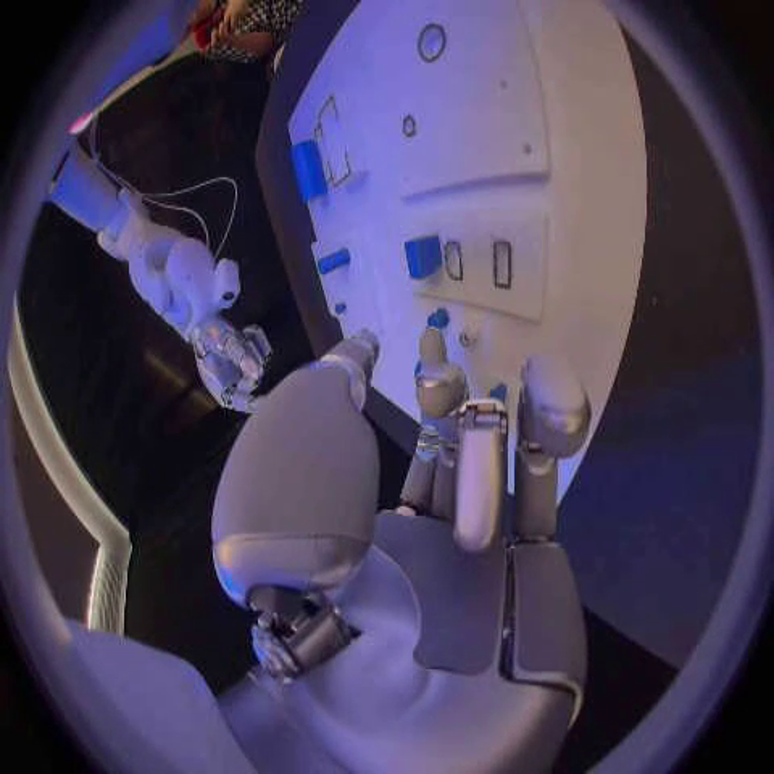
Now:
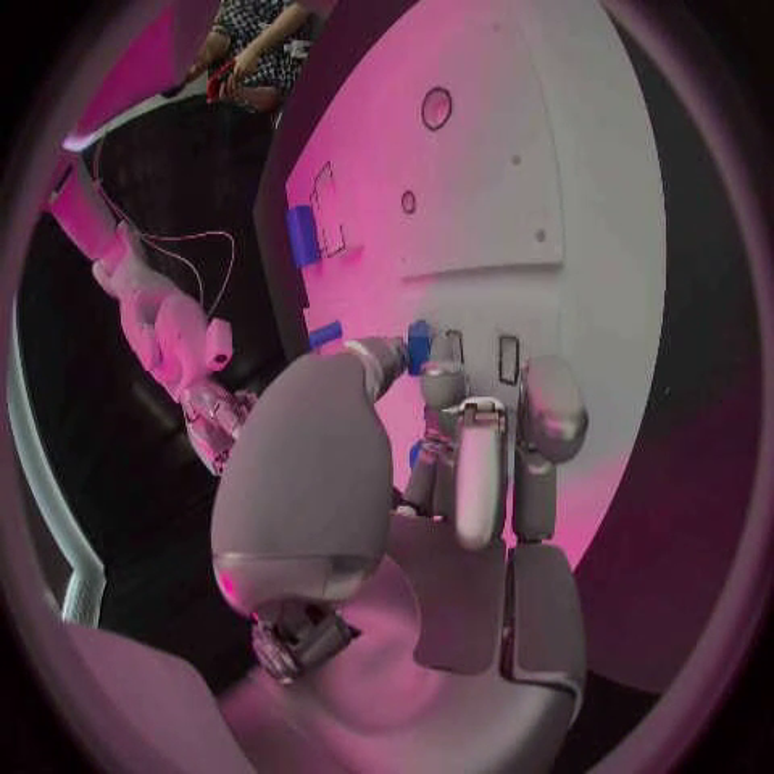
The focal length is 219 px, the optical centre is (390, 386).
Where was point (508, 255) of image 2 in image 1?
[499, 168]
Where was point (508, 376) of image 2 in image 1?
[502, 280]
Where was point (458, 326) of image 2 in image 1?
[457, 236]
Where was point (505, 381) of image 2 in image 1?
[500, 285]
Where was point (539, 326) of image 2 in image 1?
[529, 232]
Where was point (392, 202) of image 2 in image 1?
[394, 127]
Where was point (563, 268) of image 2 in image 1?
[549, 177]
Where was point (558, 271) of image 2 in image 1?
[545, 180]
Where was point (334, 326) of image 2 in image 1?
[343, 252]
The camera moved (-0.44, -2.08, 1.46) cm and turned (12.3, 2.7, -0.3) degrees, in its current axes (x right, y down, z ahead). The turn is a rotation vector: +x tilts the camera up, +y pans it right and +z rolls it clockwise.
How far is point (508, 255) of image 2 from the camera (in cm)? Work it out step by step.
Same point in image 1: (499, 168)
Lens distortion: too large to triangulate
Estimated depth ≈ 9.3 cm
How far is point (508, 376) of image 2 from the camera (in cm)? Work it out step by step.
Same point in image 1: (502, 280)
Lens distortion: too large to triangulate
Estimated depth ≈ 11.6 cm
